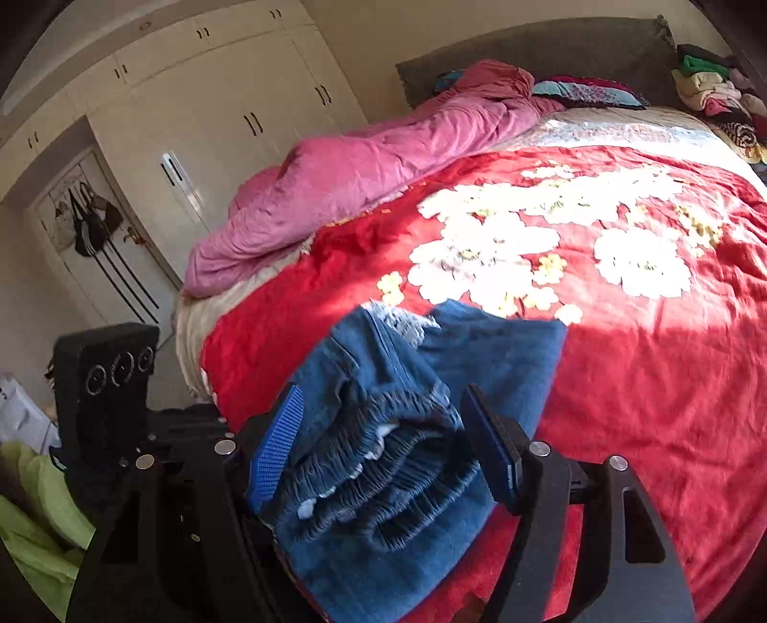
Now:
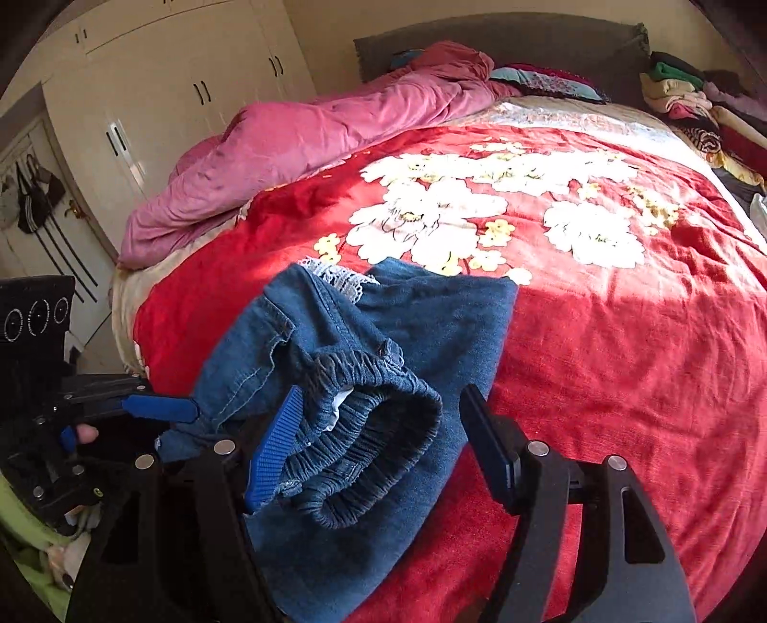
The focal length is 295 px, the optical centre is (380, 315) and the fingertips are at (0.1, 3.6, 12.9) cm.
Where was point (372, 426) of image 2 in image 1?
[423, 459]
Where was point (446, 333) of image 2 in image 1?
[499, 372]
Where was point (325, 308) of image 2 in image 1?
[385, 350]
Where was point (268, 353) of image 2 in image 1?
[335, 392]
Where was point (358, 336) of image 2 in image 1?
[413, 376]
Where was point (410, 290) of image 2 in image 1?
[467, 332]
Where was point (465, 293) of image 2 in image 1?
[518, 335]
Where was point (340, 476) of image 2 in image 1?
[390, 504]
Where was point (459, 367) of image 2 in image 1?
[509, 405]
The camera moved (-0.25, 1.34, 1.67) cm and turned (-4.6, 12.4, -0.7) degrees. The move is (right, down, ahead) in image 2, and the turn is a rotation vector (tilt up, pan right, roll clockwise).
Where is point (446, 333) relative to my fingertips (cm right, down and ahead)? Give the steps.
In image 1: (499, 372)
Lens distortion: too large to triangulate
Depth ≈ 15.9 cm
Right of the camera = (x − centre x) × depth ÷ focal length = (446 − 380) × 15.9 ÷ 295 = 3.6 cm
Down from the camera = (y − centre y) × depth ÷ focal length = (333 − 315) × 15.9 ÷ 295 = 1.0 cm
Offset = (right, down, depth) − fingertips = (3.6, 1.0, 15.9) − (0.1, 3.6, 12.9) = (3.5, -2.6, 3.0) cm
Between the fingers? no
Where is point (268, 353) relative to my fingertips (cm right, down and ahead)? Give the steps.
In image 1: (335, 392)
Lens distortion: small
Without the rotation = (335, 392) rotated by (4.6, -12.4, 0.7) degrees = (267, 370)
Shift in y = 370 − 353 = 17 px
Pixels from centre = 370 − 315 = 55 px
Depth = (focal length × move down − pixels from centre × move ahead) ÷ shift = (295 × 1.34 − 55 × 1.67) ÷ 17 = (395.3 − 91.85) ÷ 17 = 303.45 ÷ 17 = 17.8 cm
Right of the camera ≈ -7.2 cm
Down from the camera ≈ 2.4 cm
Offset = (right, down, depth) − fingertips = (-7.2, 2.4, 17.8) − (0.1, 3.6, 12.9) = (-7.3, -1.2, 4.9) cm
Between the fingers? no
